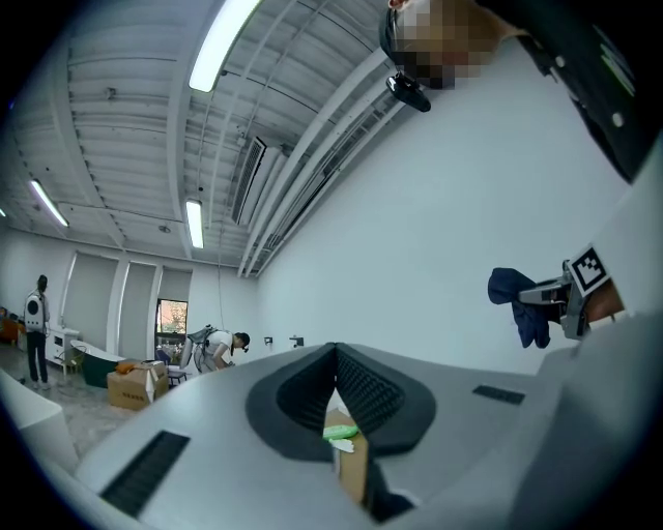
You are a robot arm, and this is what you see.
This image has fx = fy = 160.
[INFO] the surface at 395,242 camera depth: 87.4 centimetres
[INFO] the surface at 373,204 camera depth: 103.8 centimetres
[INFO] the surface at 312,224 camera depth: 170.9 centimetres
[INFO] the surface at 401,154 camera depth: 87.5 centimetres
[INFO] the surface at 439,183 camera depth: 67.5 centimetres
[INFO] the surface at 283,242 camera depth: 239.4 centimetres
